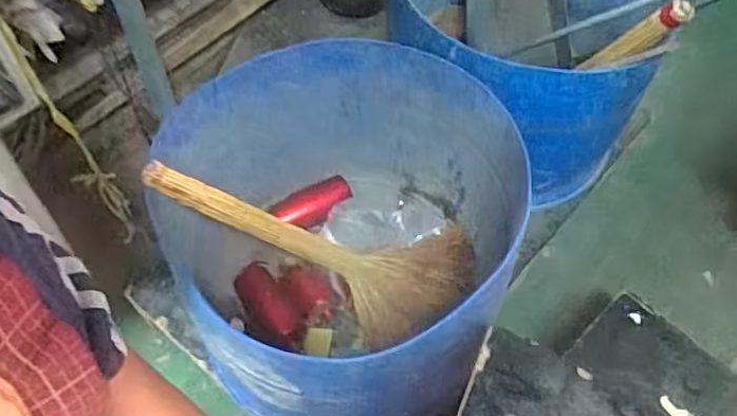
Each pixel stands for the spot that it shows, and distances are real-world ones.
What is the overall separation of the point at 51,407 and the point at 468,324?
2.488 feet

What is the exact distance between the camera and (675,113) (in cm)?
183.1

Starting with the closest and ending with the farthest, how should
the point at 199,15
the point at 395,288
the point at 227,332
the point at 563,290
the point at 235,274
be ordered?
the point at 227,332 < the point at 395,288 < the point at 235,274 < the point at 563,290 < the point at 199,15

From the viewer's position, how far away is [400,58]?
1.175m

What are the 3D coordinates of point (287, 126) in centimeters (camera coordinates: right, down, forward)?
(-15.9, -16.0, 131.8)

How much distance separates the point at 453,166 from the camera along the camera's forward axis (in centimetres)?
132.4

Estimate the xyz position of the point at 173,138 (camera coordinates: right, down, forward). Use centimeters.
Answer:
(-31.1, -11.2, 109.3)

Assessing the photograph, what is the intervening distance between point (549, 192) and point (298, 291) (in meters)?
0.591

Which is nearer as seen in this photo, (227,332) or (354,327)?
(227,332)

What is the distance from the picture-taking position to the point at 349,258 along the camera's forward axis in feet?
3.817

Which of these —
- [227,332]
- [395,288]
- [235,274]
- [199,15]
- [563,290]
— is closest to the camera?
[227,332]

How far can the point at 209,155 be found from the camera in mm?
1198

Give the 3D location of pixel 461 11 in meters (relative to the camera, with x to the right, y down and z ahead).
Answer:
(0.207, -0.438, 1.456)

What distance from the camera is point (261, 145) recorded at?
1314 millimetres

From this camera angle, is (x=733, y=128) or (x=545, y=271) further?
(x=733, y=128)

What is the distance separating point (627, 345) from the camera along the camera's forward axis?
123.6cm

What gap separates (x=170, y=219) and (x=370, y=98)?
0.476 meters

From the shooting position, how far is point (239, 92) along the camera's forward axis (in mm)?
1125

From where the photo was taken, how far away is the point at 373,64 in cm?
119.8

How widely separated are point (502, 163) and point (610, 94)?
230mm

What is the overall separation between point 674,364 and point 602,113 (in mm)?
492

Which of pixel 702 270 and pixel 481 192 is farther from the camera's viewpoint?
pixel 702 270

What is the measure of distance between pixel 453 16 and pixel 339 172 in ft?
1.424
